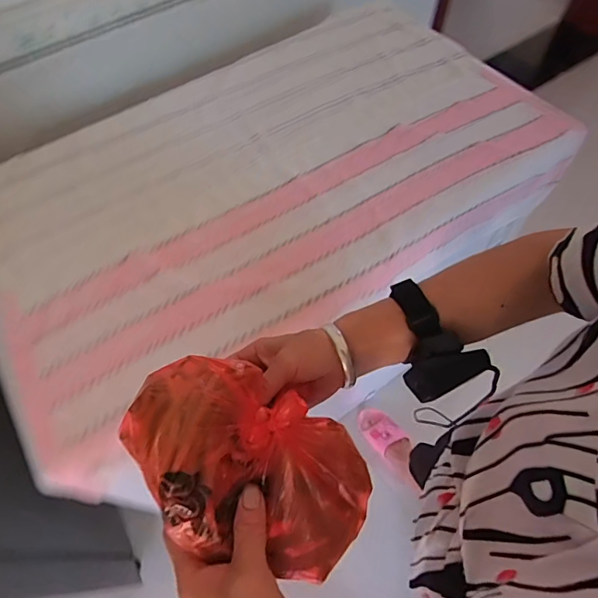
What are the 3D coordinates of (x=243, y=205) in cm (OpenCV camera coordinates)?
(-8.3, -14.0, 64.5)

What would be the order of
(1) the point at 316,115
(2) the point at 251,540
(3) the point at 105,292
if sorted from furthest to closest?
(1) the point at 316,115 → (3) the point at 105,292 → (2) the point at 251,540

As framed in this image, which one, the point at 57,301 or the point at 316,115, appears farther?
the point at 316,115

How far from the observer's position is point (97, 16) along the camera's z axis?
2.550ft

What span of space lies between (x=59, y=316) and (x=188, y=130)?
36.5 cm

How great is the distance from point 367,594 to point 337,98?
1.182 metres

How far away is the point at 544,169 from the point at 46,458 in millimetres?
800

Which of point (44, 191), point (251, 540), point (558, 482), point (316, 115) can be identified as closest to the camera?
point (558, 482)

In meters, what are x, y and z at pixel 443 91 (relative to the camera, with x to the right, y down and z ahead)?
(0.246, -0.355, 0.750)

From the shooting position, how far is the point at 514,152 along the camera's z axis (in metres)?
0.700

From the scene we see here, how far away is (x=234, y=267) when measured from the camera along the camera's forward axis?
0.597 meters

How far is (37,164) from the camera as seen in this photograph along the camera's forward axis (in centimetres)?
68.7

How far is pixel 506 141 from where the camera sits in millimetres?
705

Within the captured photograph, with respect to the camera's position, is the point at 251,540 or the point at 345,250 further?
the point at 345,250

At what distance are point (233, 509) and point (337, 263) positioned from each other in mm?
356

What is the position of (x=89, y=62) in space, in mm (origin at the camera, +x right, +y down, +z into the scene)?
(-410, -463, 823)

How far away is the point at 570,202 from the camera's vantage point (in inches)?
65.39

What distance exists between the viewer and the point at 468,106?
73.7 cm

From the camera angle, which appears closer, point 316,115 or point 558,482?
point 558,482

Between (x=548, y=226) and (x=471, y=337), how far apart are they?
4.900ft

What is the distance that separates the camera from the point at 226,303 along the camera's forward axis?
575mm

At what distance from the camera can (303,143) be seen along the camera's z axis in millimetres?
725

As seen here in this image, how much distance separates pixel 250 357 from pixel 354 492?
5.46 inches
